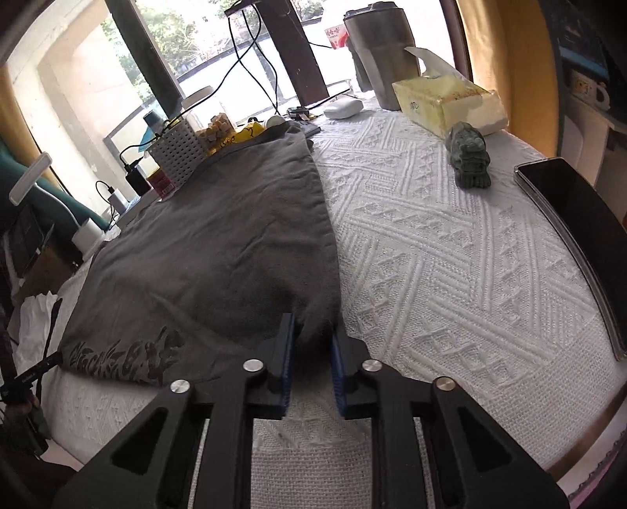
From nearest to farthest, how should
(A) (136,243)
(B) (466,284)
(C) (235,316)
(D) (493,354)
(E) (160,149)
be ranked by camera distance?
(D) (493,354), (B) (466,284), (C) (235,316), (A) (136,243), (E) (160,149)

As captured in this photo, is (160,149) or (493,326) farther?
(160,149)

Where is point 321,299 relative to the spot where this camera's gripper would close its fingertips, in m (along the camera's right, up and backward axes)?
(0.005, 0.013, 0.000)

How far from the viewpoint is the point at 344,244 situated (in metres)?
0.165

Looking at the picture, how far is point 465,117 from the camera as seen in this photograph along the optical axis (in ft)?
0.534

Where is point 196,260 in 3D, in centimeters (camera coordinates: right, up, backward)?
(-10.3, -0.4, -20.0)

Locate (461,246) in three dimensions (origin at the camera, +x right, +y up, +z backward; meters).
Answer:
(0.091, 0.005, -0.126)

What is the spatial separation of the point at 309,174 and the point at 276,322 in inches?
5.59

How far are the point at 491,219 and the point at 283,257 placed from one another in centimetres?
14.5

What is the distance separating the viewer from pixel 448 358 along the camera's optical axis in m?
0.094

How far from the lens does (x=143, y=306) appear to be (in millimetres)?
187

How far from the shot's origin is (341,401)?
6.8cm

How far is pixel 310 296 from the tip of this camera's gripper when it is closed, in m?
0.015

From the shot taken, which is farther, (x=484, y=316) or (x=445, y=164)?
(x=445, y=164)

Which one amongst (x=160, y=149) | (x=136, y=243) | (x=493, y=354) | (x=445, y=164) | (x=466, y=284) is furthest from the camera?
(x=160, y=149)

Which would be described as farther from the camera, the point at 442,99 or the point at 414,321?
the point at 442,99

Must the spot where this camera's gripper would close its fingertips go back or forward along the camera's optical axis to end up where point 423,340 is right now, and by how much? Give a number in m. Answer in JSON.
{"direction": "back", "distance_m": 0.025}

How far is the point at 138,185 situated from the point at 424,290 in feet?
1.939

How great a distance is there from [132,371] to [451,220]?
269 mm

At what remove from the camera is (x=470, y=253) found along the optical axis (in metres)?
0.121

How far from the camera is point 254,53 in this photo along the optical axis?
4.356 feet

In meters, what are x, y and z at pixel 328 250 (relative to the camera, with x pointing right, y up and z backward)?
(0.011, 0.003, -0.155)

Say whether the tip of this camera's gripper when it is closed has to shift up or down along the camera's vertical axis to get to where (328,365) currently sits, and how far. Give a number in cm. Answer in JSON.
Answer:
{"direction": "down", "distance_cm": 2.0}

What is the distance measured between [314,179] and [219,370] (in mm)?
172

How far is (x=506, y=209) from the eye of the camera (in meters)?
0.125

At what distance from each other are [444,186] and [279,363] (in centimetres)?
17.0

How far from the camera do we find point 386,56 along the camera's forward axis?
8.68 inches
